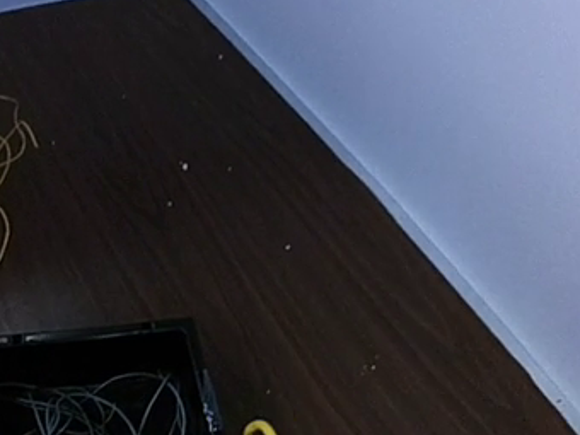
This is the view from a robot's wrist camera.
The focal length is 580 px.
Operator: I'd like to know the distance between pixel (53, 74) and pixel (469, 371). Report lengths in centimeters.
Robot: Approx. 56.5 cm.
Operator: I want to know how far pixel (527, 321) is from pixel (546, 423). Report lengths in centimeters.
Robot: Approx. 10.9 cm.
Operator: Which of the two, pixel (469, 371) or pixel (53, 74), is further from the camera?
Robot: Pixel (53, 74).
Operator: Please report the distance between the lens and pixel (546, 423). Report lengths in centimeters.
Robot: Approx. 50.7 cm.
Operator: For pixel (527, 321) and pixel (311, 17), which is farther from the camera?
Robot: Pixel (311, 17).
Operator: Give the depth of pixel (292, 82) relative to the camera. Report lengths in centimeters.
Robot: Approx. 74.3 cm.
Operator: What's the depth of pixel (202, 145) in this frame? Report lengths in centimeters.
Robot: Approx. 62.3 cm.
